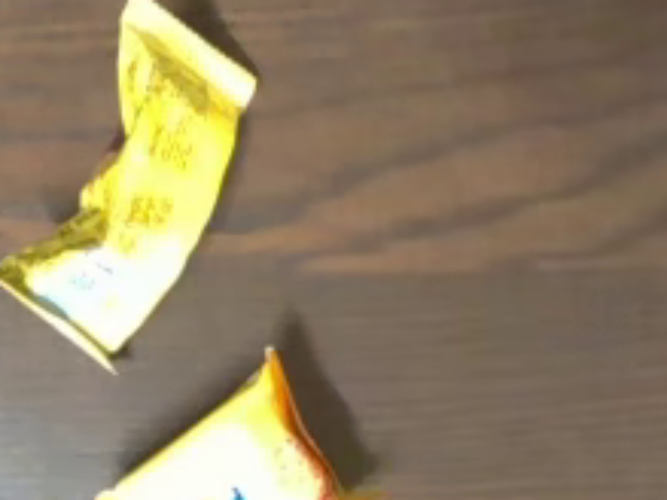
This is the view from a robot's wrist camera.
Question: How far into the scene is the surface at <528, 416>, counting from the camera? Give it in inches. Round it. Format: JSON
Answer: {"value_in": 13}

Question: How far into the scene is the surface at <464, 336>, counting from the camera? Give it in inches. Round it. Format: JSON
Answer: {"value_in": 13}

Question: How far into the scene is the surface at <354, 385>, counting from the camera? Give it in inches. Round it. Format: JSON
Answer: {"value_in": 13}

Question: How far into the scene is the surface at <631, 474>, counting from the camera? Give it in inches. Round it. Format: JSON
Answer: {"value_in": 13}

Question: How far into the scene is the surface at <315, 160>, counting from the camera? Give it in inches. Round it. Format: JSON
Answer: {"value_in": 13}

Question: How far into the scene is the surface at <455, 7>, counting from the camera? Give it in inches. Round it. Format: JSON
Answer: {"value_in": 14}

